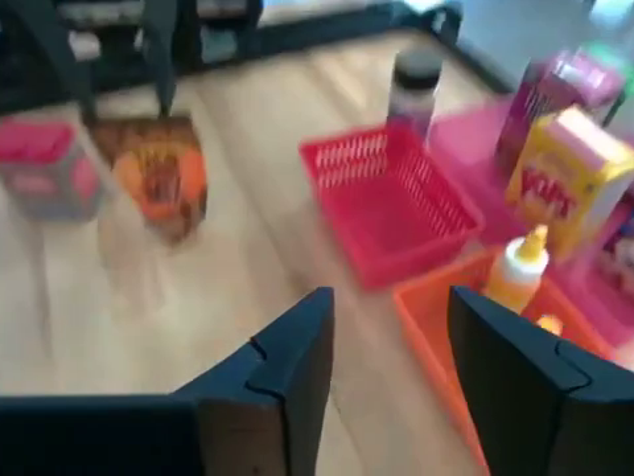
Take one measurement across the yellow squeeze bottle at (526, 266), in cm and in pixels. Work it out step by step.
True size ≈ 2.8 cm
Opposite edges: (501, 254), (541, 274)
Size in pixels = sqrt((541 - 501)^2 + (274 - 254)^2) = 45 px
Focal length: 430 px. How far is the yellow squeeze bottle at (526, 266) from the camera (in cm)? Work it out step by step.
Depth = focal length * true size / size in pixels = 430 * 2.8 / 45 = 26.8 cm
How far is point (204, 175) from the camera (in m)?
0.374
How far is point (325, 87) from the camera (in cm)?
56.0
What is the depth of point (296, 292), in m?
0.367
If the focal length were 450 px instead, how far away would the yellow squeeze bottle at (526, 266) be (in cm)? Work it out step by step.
Depth = focal length * true size / size in pixels = 450 * 2.8 / 45 = 28.0 cm
